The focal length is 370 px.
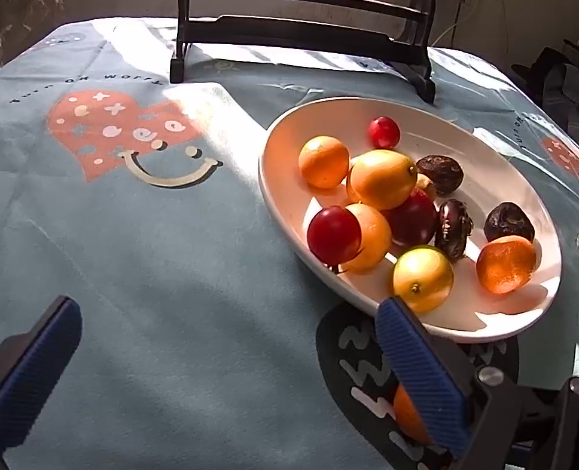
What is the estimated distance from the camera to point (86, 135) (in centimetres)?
27.1

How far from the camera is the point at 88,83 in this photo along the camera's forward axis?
33.3cm

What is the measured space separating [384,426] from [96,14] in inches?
46.12

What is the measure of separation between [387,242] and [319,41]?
362mm

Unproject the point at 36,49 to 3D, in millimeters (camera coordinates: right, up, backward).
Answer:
(-365, 270, -395)

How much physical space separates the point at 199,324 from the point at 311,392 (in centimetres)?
7.0

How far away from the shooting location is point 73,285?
184 millimetres

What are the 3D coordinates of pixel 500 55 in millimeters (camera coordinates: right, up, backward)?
(837, 635, -1105)

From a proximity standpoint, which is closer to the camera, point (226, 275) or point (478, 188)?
point (226, 275)

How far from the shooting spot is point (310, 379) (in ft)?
0.594

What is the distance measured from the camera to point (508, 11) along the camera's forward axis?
1.006 metres

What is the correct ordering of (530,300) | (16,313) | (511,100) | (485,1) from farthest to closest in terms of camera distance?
(485,1) > (511,100) > (530,300) > (16,313)

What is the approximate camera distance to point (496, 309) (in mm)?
223

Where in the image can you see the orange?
(407, 412)

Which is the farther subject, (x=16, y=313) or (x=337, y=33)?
(x=337, y=33)

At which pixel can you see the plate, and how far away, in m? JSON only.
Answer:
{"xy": [276, 197], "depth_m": 0.229}

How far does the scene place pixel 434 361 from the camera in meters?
0.086

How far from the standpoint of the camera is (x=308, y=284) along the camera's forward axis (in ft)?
0.733

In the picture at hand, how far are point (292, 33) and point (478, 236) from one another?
356 mm
